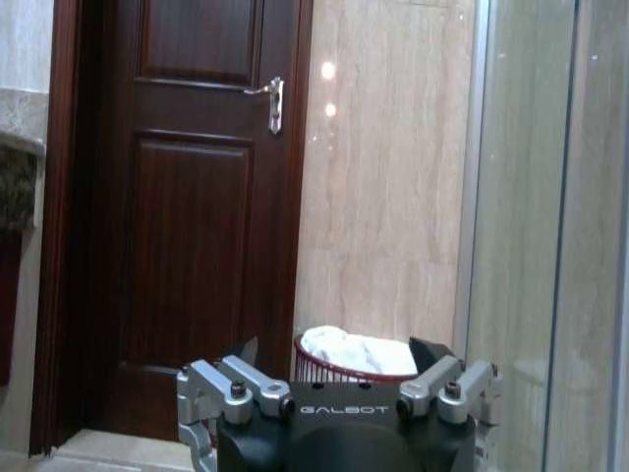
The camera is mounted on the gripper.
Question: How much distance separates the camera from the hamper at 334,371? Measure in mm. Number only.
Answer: 751

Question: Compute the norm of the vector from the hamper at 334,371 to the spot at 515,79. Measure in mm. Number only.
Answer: 713

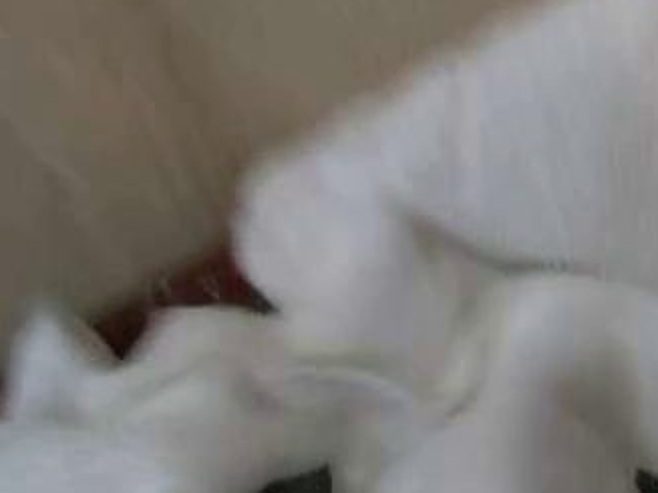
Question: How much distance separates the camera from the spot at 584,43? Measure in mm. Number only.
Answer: 211

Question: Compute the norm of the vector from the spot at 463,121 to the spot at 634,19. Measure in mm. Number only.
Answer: 64

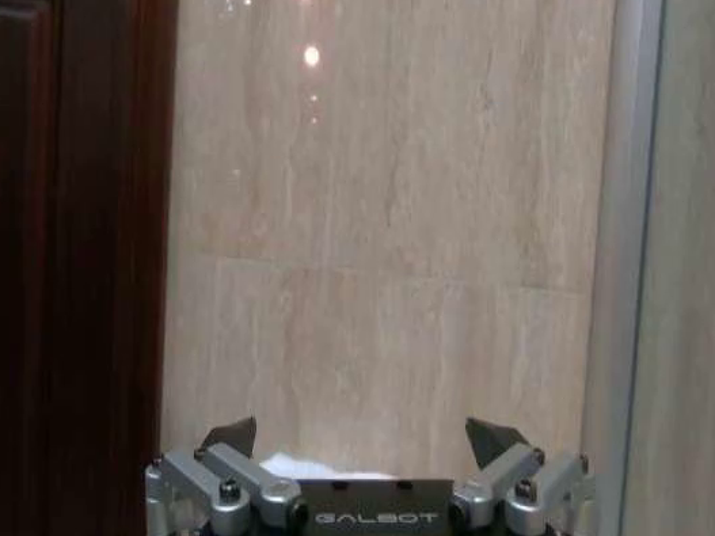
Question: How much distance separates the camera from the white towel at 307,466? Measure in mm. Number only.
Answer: 517

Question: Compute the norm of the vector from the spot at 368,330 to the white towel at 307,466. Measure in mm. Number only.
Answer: 143

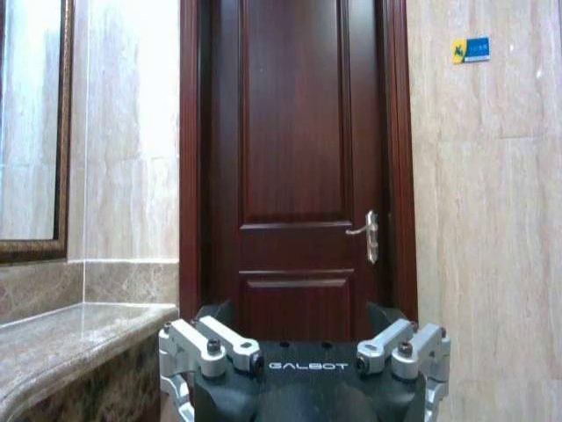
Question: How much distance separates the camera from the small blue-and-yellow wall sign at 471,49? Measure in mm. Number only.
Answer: 993

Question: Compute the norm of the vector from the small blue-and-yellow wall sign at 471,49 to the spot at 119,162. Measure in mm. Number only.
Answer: 1329

